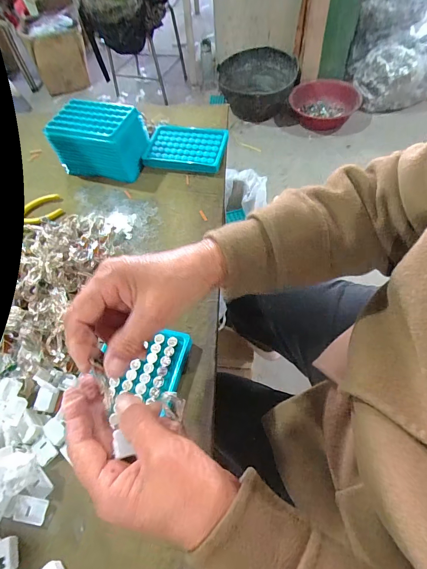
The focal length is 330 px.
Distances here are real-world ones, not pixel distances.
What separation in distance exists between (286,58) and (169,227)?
1.72 metres

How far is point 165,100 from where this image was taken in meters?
1.99

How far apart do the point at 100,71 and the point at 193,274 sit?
198.3 centimetres

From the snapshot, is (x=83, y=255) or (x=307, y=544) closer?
(x=307, y=544)

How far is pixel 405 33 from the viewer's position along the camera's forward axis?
1673 millimetres

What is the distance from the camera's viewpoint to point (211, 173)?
0.53 m

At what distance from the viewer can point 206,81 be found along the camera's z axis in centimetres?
209.2

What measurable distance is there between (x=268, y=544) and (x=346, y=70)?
7.466 ft

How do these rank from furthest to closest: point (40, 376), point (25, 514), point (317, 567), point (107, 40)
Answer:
point (107, 40) → point (40, 376) → point (25, 514) → point (317, 567)

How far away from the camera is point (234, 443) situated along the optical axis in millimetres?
482

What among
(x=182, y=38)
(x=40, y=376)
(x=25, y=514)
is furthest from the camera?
(x=182, y=38)

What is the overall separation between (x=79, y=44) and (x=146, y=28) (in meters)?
0.41

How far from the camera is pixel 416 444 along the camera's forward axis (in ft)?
0.67

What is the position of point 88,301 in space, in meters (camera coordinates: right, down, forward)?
(-0.088, 0.012, 0.232)

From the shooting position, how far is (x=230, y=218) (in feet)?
3.68

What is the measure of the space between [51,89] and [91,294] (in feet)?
7.11

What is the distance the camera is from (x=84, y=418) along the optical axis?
0.24 meters

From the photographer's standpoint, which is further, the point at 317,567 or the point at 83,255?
the point at 83,255

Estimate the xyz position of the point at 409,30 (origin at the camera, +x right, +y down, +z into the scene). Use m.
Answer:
(1.000, -1.295, 1.667)

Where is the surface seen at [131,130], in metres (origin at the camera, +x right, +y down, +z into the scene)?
(-0.130, -0.243, 0.515)

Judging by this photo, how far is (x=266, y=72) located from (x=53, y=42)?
3.769ft

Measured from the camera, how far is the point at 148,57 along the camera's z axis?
1.79m

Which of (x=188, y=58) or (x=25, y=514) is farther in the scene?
(x=188, y=58)
